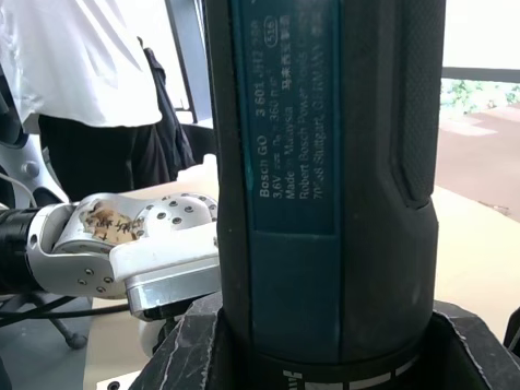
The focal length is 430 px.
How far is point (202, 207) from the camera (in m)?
0.26
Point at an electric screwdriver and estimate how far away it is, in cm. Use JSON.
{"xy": [326, 84], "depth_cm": 5.7}
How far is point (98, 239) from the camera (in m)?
0.25
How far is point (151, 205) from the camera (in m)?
0.27
